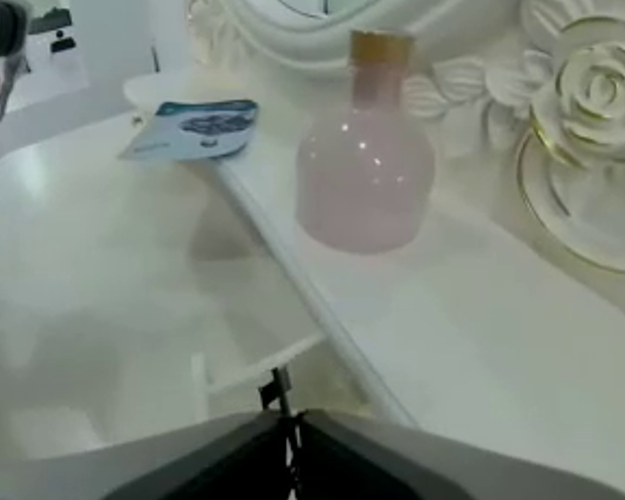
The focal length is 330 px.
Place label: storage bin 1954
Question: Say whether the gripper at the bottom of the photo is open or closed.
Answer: closed

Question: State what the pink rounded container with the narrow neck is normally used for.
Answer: holding liquid

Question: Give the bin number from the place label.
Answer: 1954

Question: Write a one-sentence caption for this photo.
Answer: A pink bottle with a tan top stands on a white surface beside ornate carved roses, seen from above a gripper.

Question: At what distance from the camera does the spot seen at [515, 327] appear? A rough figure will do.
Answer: 0.14 meters

